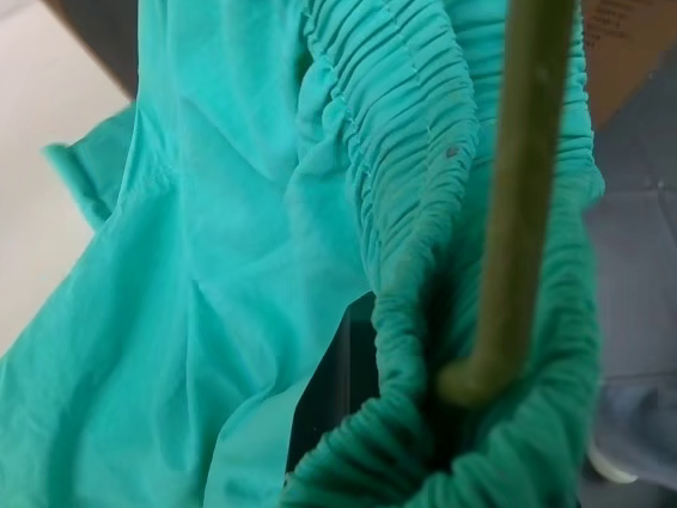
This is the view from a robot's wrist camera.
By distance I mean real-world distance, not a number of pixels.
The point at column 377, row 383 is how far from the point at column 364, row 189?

The distance is about 3.8cm.

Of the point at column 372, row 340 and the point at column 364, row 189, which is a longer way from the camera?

It's the point at column 364, row 189.

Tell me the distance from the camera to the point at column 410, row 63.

8.0cm or so.

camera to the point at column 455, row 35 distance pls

That's 7.9cm.

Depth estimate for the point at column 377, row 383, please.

Maybe 6.6cm.

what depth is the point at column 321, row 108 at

Its depth is about 9.8cm.

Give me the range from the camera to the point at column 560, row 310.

Approximately 6.3cm.

